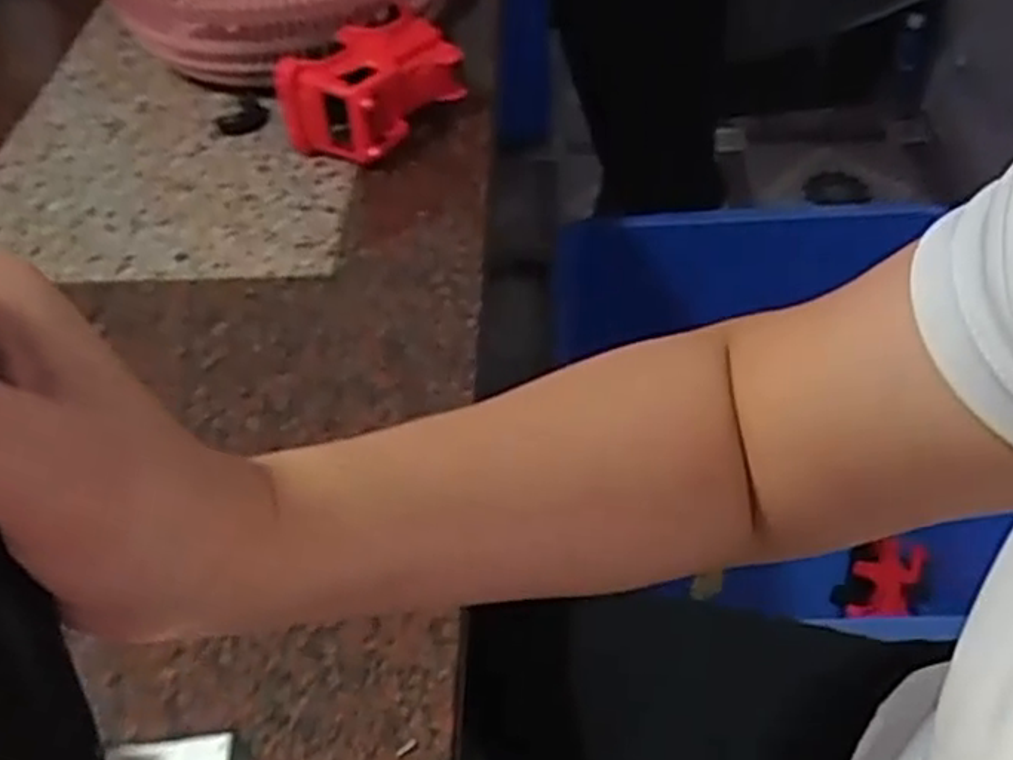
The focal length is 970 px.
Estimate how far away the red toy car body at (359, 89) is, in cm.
83.4
